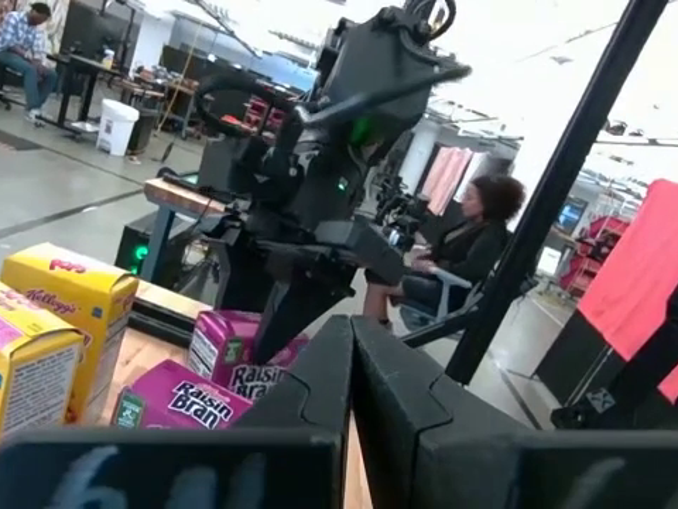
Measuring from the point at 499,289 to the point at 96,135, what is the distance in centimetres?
596.1

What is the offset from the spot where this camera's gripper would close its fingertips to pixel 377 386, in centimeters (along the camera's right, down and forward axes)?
(0.3, 0.2, -3.2)

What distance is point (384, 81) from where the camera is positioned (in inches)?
11.00

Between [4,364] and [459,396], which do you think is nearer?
[459,396]

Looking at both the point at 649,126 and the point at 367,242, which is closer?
the point at 367,242

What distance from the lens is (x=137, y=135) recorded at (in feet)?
18.271

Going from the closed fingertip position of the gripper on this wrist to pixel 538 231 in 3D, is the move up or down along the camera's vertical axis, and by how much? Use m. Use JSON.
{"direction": "up", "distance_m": 0.054}

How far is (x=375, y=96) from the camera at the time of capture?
0.899 feet

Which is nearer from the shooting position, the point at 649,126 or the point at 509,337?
the point at 509,337

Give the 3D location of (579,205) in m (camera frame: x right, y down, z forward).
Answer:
(2.528, -0.512, 4.949)

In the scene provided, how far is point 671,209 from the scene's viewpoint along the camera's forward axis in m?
2.927

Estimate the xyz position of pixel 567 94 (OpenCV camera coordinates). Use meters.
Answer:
(2.153, -1.517, 4.446)

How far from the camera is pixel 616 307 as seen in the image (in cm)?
306.1

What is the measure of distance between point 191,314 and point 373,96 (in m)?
0.680

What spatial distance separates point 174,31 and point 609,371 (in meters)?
5.415

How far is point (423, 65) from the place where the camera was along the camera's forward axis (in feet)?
0.943

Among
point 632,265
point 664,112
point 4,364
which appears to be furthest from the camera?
point 664,112

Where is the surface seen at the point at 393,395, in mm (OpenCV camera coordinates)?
(8, 21, 70)

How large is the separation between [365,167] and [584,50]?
4.827m

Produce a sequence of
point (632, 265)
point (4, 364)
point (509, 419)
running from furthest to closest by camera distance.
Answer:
point (632, 265) → point (4, 364) → point (509, 419)

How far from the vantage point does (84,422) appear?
12.01 inches

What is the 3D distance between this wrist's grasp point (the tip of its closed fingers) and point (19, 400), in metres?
0.193

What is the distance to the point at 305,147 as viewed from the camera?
32.7cm

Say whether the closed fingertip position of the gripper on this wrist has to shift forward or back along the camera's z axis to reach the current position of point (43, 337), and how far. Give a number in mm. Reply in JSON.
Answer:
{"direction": "forward", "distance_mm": 104}

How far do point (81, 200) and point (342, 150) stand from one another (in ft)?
13.291

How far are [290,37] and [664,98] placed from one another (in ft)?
12.184

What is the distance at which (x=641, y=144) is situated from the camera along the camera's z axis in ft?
14.864
